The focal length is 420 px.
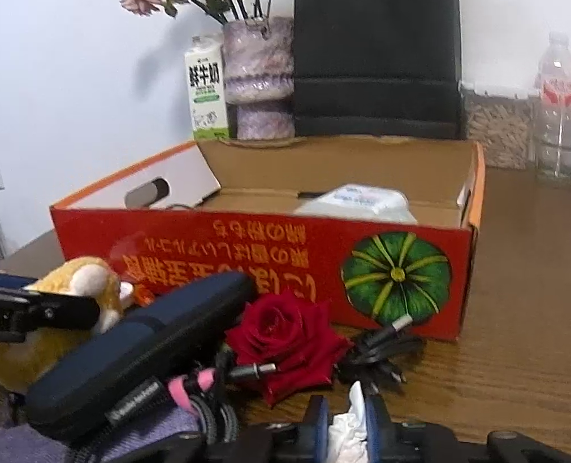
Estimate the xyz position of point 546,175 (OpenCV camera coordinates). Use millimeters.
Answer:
(350, -91, 496)

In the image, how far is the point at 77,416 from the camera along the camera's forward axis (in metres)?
0.146

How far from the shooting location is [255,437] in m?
0.084

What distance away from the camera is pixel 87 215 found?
0.985 ft

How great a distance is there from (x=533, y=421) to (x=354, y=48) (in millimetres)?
572

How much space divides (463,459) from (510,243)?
1.010ft

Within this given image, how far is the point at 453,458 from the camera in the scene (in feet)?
0.228

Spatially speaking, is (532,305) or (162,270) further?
(162,270)

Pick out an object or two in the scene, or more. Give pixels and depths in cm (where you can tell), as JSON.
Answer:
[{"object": "crumpled tissue", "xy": [347, 449], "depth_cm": 10.5}, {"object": "cables", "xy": [385, 349]}, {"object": "red rose", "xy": [288, 338], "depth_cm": 19.0}]

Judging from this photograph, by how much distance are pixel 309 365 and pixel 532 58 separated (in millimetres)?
642

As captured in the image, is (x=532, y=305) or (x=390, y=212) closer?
(x=532, y=305)

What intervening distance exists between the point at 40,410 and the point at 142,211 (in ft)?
0.496

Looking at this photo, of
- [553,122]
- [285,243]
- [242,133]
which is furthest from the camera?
[242,133]

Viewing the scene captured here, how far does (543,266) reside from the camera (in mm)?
288

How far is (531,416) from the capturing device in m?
0.161

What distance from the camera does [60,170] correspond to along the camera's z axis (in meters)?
1.201

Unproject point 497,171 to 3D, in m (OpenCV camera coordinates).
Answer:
(0.292, -0.093, 0.537)

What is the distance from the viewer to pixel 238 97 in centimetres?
69.3
